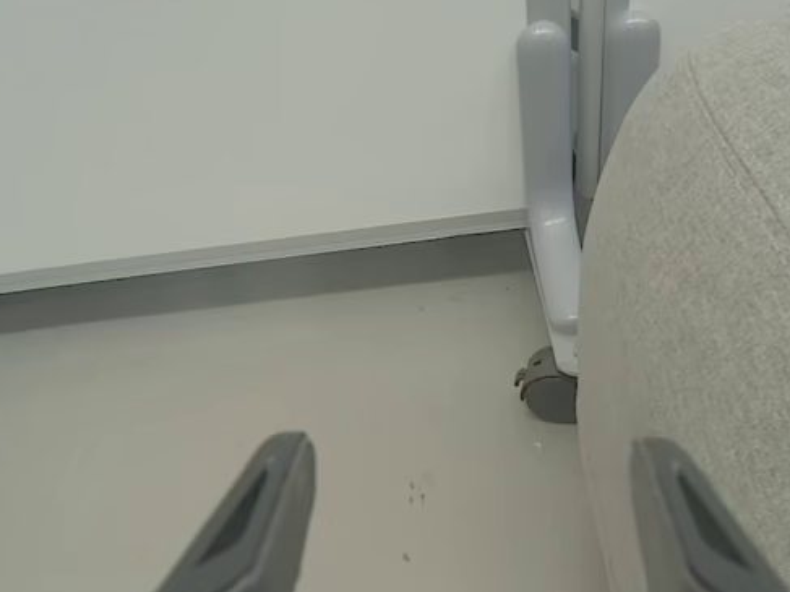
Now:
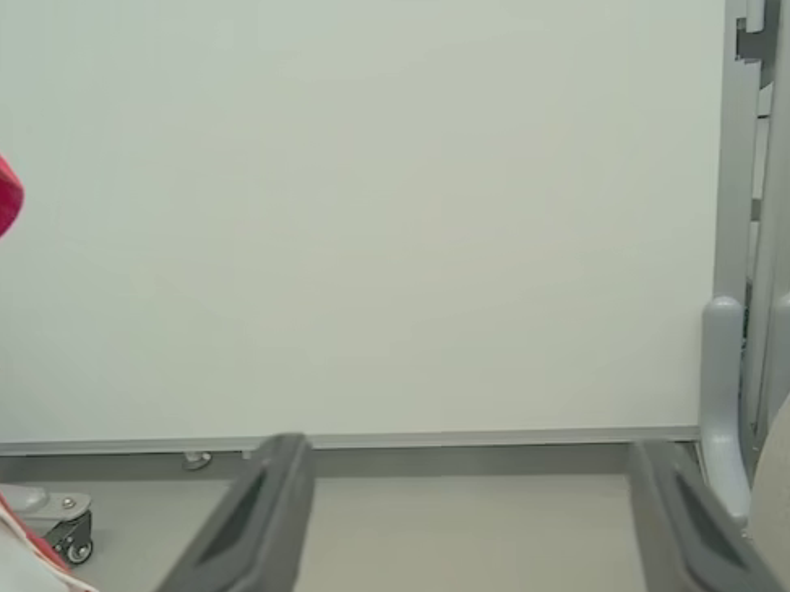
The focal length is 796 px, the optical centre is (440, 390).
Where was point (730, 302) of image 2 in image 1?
[552, 30]
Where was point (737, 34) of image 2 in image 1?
out of view
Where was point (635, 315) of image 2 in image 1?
[428, 60]
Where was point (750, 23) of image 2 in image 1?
out of view
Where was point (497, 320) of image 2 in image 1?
[243, 83]
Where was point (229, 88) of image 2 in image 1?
out of view
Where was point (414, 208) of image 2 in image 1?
out of view
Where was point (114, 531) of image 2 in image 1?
out of view
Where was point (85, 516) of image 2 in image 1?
out of view
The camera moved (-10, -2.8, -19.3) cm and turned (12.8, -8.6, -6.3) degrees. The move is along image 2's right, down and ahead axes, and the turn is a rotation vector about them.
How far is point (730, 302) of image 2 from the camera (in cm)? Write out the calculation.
Same point in image 1: (552, 30)
Lens distortion: small
Corrected for the turn = (552, 30) rotated by (-12.8, 8.6, 6.3) degrees = (694, 239)
Disparity in y = 239 - 302 = -63 px
Pixels from centre = 239 - 390 = -151 px
Depth = (focal length * move down - pixels from centre * move ahead) / disparity = (796 * (-2.8) - (-151) * (-19.3)) / (-63) = (-2228.8 - 2914.3) / (-63) = -5143.1 / (-63) = 81.6 cm
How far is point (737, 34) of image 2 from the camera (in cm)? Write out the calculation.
Same point in image 1: out of view, so can't triangulate
Estimated depth ~ 69.8 cm
